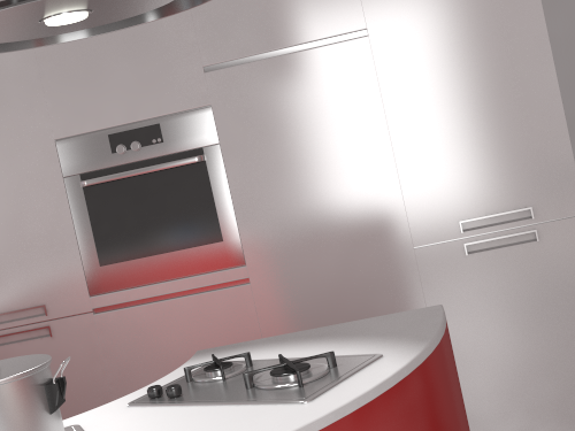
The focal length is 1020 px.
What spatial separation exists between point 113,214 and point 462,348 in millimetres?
1350

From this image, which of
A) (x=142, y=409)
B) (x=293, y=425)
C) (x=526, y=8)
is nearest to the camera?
(x=293, y=425)

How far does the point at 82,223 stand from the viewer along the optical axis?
12.3ft

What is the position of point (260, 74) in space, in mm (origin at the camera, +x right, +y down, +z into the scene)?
(-98, -508, 3651)

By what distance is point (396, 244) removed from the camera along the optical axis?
3682 mm

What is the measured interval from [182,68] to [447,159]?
1001 mm

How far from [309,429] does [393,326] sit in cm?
66

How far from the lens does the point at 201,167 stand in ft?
12.1

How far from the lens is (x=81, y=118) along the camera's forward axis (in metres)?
3.70

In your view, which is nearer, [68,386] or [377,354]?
[377,354]

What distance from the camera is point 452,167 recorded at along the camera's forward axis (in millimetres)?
3645

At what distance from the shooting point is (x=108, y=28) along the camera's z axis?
2.15 metres

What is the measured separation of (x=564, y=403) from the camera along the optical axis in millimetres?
3702

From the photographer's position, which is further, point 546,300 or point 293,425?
point 546,300

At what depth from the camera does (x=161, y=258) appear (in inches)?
147

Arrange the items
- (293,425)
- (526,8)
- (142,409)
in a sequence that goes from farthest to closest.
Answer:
(526,8) → (142,409) → (293,425)

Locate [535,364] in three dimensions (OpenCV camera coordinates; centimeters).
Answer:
(87, 53, 370)

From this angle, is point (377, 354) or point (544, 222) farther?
point (544, 222)

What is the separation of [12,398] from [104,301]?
7.25 feet

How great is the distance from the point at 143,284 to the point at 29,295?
437 mm

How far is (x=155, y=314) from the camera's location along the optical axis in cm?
375

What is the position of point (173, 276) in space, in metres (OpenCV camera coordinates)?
(-0.42, 0.22, 3.74)

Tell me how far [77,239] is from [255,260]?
0.67m
